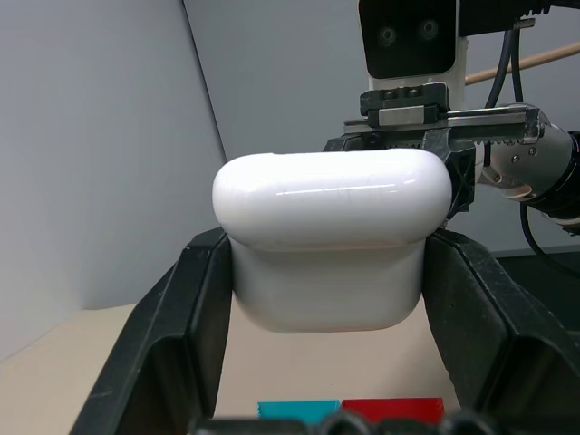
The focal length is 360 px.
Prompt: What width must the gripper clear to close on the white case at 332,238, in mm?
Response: The white case at 332,238: about 45 millimeters.

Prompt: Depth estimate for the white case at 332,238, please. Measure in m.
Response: It's about 0.076 meters away.

